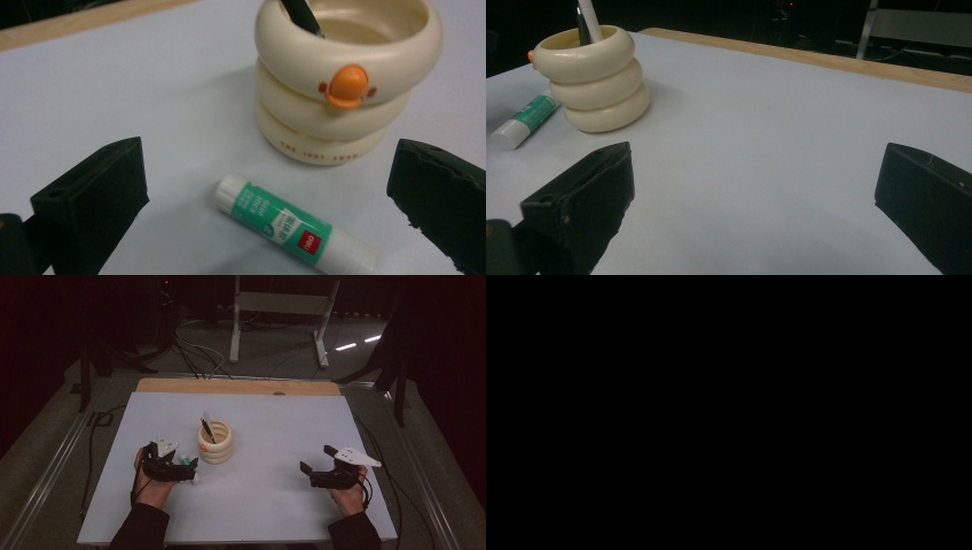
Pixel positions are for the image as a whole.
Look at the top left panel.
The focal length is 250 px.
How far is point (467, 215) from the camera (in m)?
0.06
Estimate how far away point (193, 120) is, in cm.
21.9
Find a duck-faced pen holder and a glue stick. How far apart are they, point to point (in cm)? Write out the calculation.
Duck-faced pen holder: at (348, 81), depth ≈ 11.3 cm
Glue stick: at (293, 229), depth ≈ 14.0 cm
Gap across the image ≈ 8.0 cm
Depth gap = 14.0 - 11.3 = 2.7 cm
Total distance = √(gap across the image² + depth gap²) = √(8.0² + 2.7²) = 8.4 cm
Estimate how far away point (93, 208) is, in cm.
6.2
